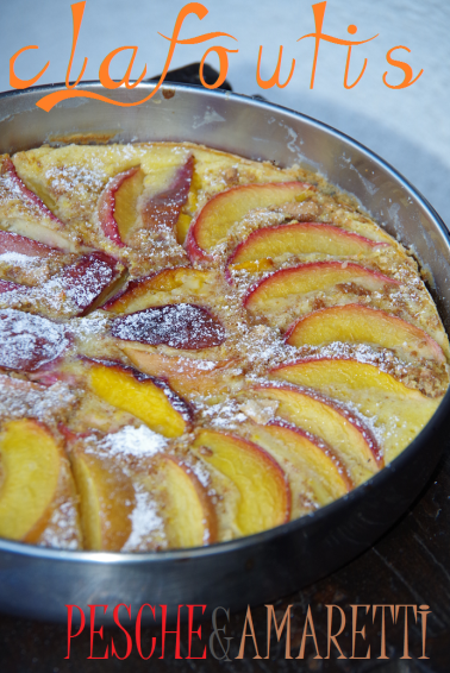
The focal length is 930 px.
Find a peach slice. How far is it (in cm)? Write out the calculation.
Pixel: (367, 396)
Edges: (280, 366), (425, 423)
Apparent span = √((425 − 280)² + (423 − 366)²) = 156 px
True span ≈ 6.2 cm
Depth = focal length × true span / apparent span = 930 × 6.2 / 156 = 37.0 cm
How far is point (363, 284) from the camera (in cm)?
41.7
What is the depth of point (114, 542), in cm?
31.8
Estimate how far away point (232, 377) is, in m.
0.374
